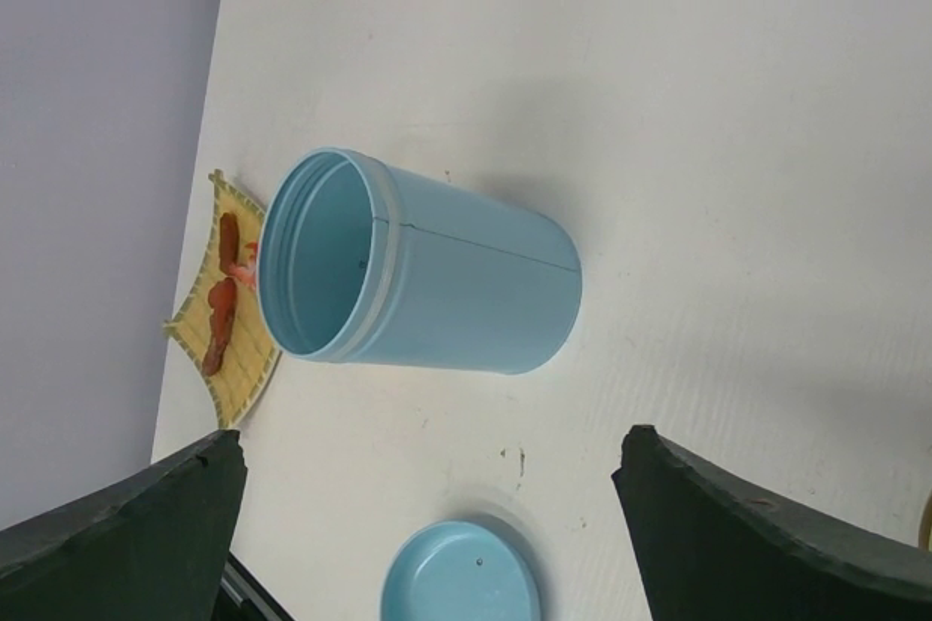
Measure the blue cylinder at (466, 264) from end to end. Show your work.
Actual size ≈ 18.1 cm
Edge pixels: (258, 250), (580, 272)
Size in the image = sqrt((580 - 258)^2 + (272 - 250)^2) = 323 px
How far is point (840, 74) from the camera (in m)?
0.28
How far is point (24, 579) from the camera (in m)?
0.07
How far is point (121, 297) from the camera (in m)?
0.85
